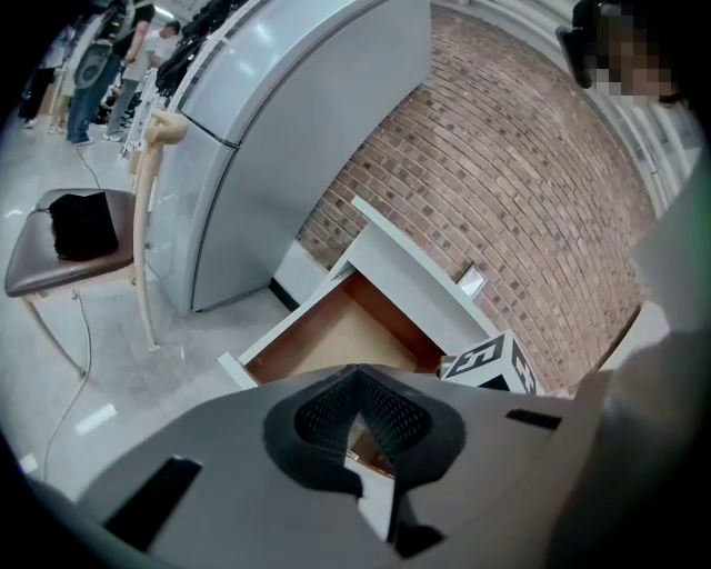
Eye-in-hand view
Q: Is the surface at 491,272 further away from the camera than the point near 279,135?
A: yes
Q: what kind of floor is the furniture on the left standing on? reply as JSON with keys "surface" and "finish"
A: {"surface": "light grey floor", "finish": "shiny"}
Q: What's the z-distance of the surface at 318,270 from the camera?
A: ~93.0 cm
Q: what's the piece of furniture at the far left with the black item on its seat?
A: a chair
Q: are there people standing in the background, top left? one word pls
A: Yes
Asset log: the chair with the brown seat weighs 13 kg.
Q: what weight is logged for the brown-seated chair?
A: 13 kg
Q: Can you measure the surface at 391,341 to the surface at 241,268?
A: ~68.2 cm
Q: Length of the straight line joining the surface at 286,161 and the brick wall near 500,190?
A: ~88.8 cm
